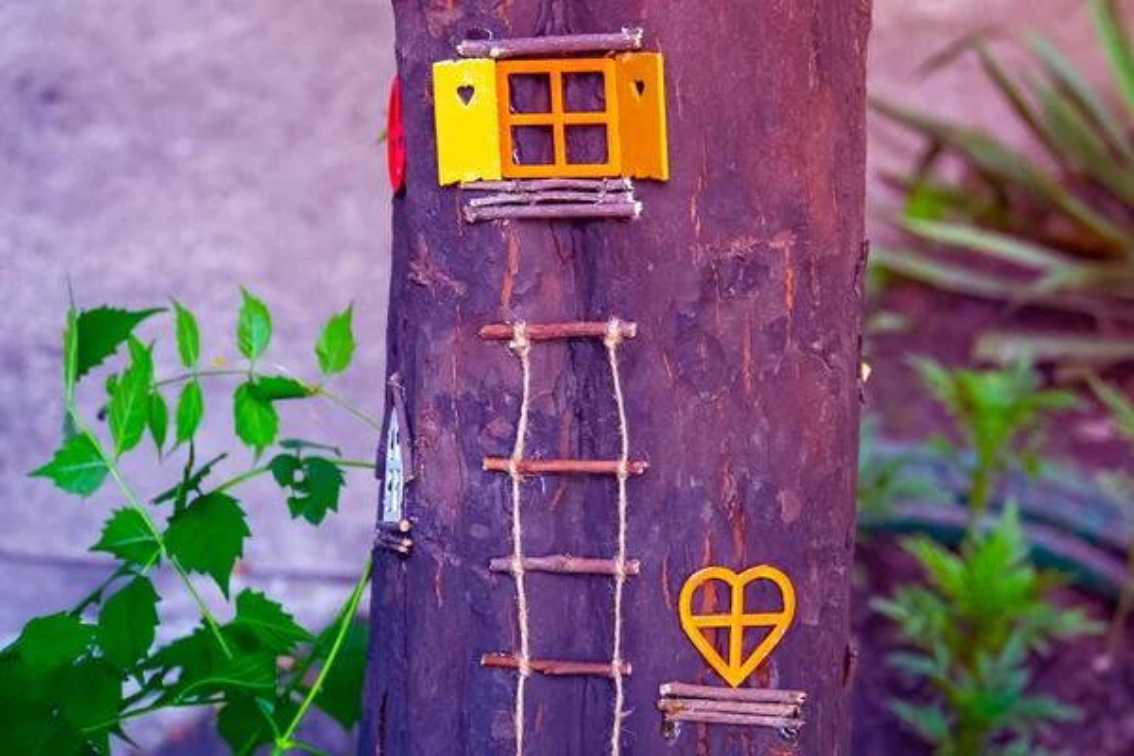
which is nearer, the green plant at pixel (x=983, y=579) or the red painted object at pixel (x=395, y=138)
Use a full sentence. For the green plant at pixel (x=983, y=579) versus the red painted object at pixel (x=395, y=138), closer to the camera is the red painted object.
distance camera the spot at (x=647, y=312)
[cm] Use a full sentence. From the viewpoint of this photo, the spot at (x=647, y=312) is 94.0cm away.
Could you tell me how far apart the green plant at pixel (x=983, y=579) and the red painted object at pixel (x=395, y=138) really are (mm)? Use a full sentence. The green plant at pixel (x=983, y=579) and the red painted object at pixel (x=395, y=138) sit about 854mm from each other.
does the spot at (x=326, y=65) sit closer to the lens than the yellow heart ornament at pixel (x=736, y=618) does no
